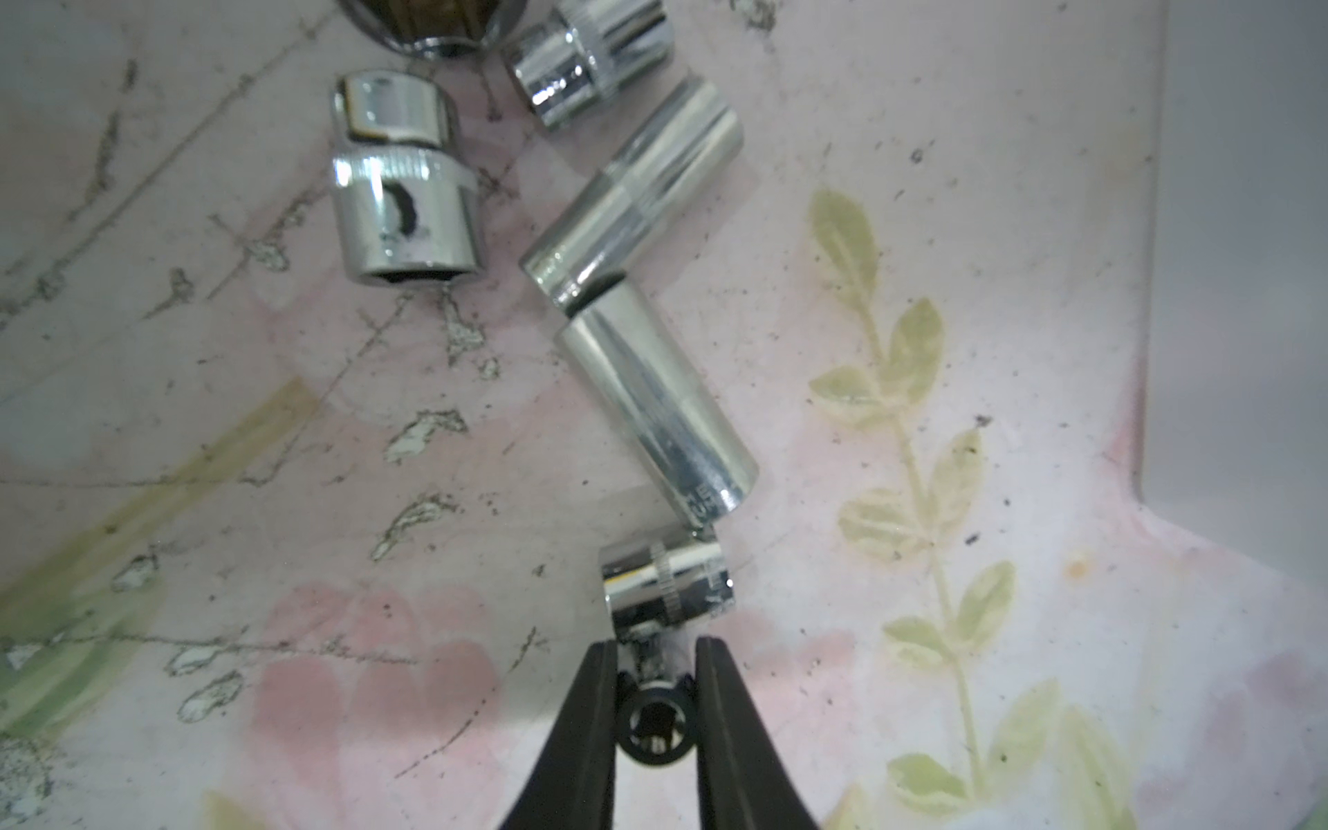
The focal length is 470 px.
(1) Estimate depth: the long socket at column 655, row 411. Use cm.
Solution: roughly 8.9 centimetres
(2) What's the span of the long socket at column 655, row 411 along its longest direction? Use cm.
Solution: roughly 4.7 centimetres
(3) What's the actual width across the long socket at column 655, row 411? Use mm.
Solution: roughly 18 millimetres
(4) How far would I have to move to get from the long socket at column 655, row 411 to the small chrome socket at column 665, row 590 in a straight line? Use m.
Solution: roughly 0.034 metres
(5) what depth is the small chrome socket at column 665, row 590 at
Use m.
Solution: roughly 0.093 metres
